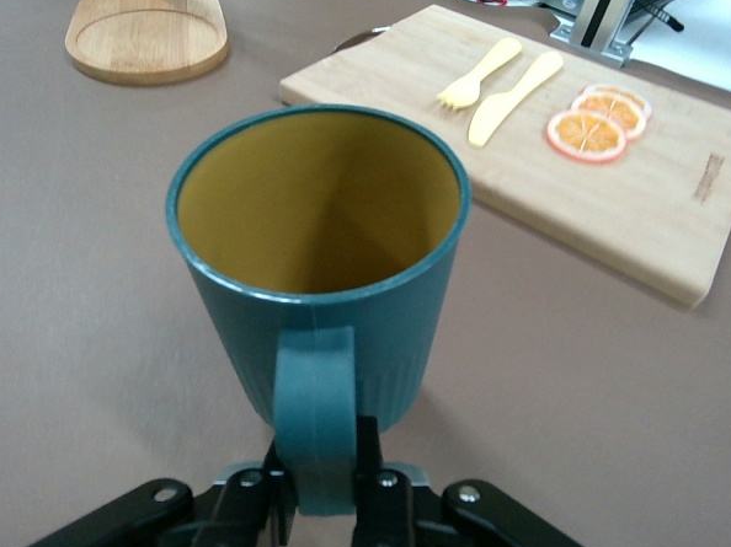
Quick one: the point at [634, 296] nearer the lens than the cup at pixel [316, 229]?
No
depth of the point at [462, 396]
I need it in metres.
0.230 metres
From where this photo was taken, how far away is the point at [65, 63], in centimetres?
40.4 centimetres
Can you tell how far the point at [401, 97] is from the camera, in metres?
0.379 metres
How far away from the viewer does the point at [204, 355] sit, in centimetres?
23.2 centimetres
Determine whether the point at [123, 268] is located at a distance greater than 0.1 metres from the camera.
Yes
